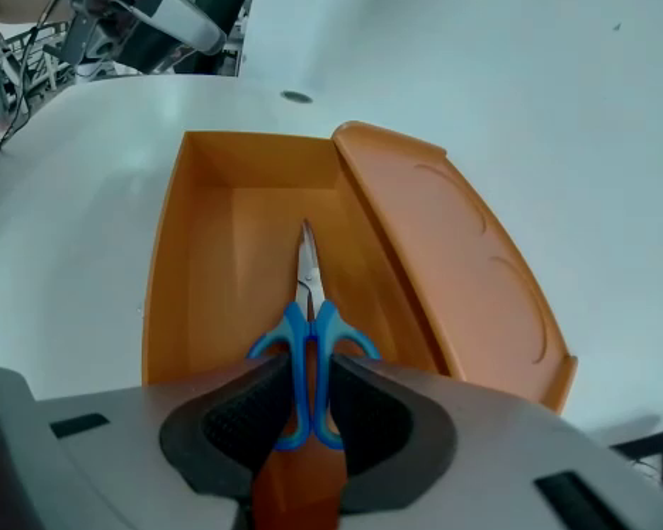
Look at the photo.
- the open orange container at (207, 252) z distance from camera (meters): 0.143
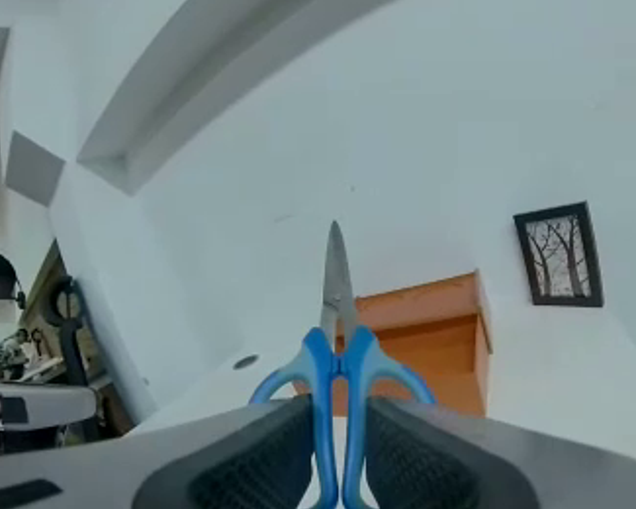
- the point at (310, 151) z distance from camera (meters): 0.583
